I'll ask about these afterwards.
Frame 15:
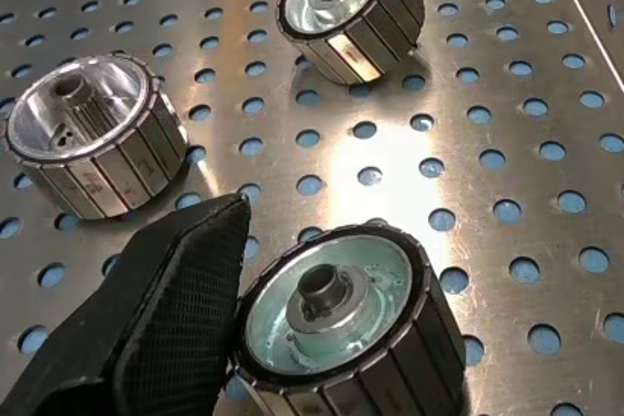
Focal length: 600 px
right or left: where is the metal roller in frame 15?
left
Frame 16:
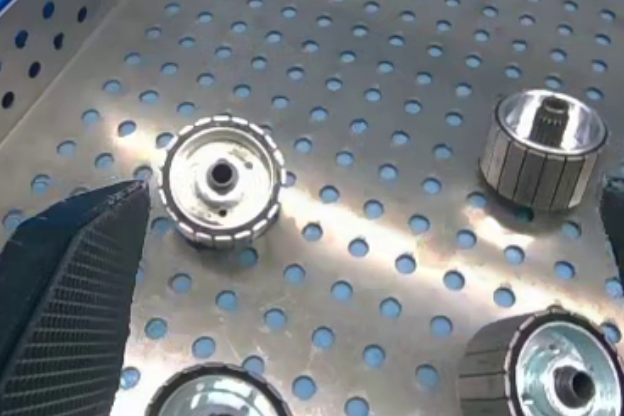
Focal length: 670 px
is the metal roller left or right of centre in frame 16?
right
